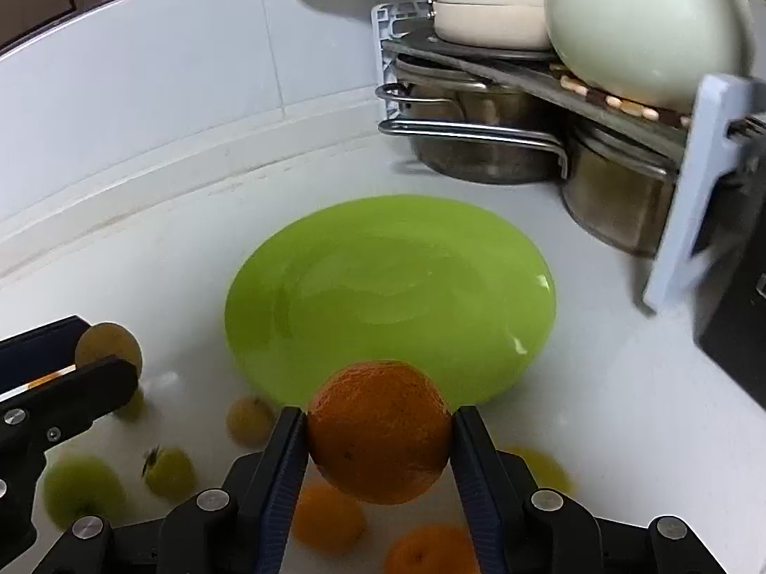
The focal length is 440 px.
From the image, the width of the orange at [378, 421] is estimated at 3.7 cm.
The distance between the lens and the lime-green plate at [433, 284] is 30.7 cm.
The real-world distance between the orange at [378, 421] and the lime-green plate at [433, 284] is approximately 21.1 cm.
